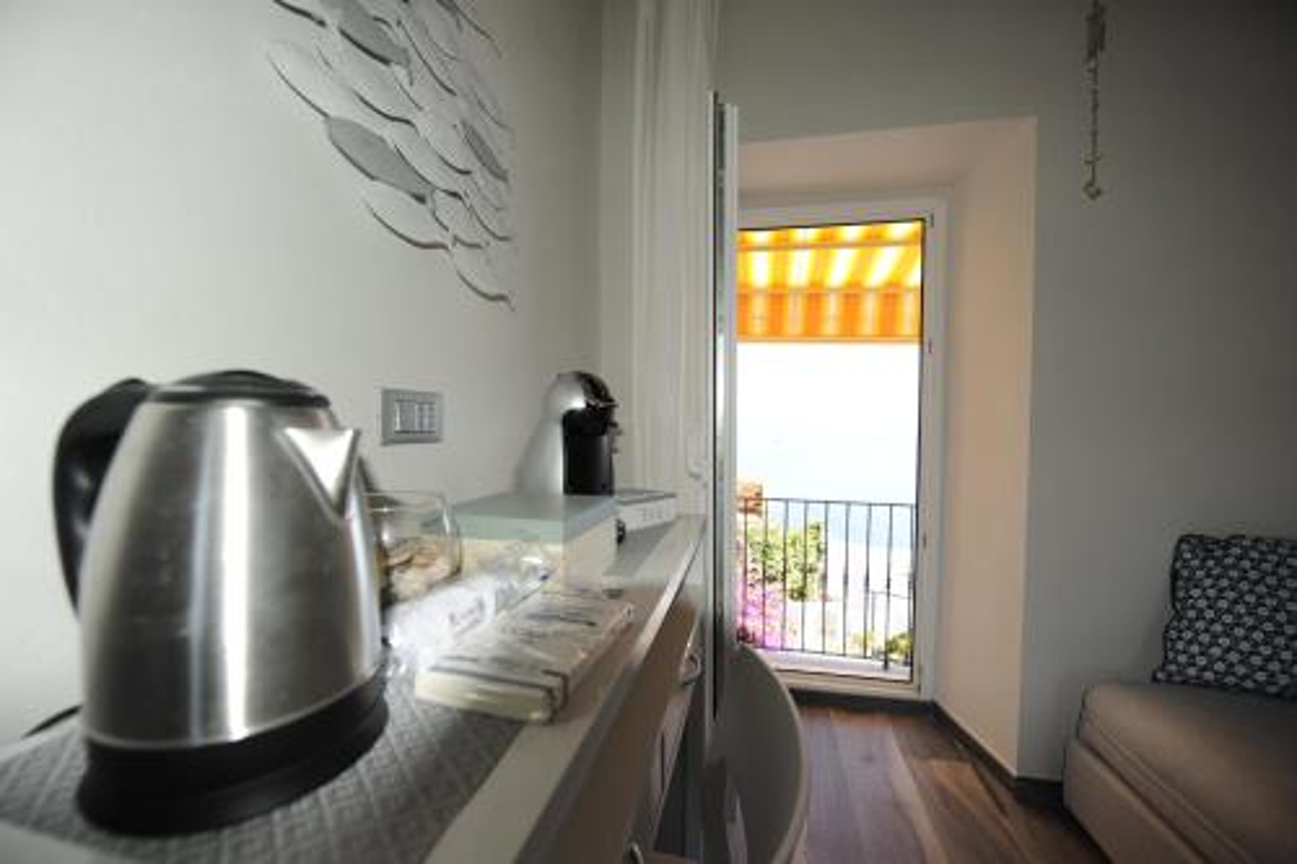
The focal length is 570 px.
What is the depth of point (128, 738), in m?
0.313
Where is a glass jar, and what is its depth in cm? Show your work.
Pixel: (413, 543)
Endpoints: (408, 491), (418, 595)
Span in pixels = √((418 − 408)² + (595 − 491)²) = 104 px
Actual span ≈ 9.3 cm
Distance from the camera = focal length × actual span / span in pixels = 570 × 9.3 / 104 = 51.0 cm
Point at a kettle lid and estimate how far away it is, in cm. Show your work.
Pixel: (239, 390)
Endpoints: (159, 387), (328, 400)
Span in pixels = √((328 − 159)² + (400 − 387)²) = 169 px
Actual span ≈ 9.9 cm
Distance from the camera = focal length × actual span / span in pixels = 570 × 9.9 / 169 = 33.4 cm
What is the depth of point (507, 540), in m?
0.572
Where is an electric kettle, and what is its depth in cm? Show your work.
Pixel: (216, 600)
Endpoints: (211, 377), (221, 823)
Span in pixels = √((221 − 211)² + (823 − 377)²) = 446 px
Actual span ≈ 25.0 cm
Distance from the camera = focal length × actual span / span in pixels = 570 × 25.0 / 446 = 32.0 cm
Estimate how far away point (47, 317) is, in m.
0.397
